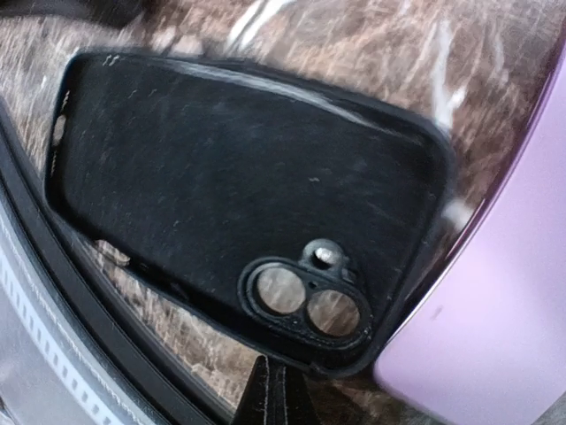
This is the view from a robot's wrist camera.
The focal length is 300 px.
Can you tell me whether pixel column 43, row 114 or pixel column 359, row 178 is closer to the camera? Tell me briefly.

Looks like pixel column 359, row 178.

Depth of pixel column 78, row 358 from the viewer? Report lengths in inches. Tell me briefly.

Maybe 5.5in.

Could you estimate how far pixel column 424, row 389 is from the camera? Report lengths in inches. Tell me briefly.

It's roughly 2.9in from the lens.

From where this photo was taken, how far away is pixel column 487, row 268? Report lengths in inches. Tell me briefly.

Its depth is about 2.6in.

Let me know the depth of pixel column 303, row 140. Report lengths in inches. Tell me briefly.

I'd say 3.2in.

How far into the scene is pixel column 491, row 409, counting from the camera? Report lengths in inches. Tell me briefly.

2.6in or so.

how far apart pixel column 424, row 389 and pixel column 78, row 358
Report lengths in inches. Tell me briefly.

7.0in or so.

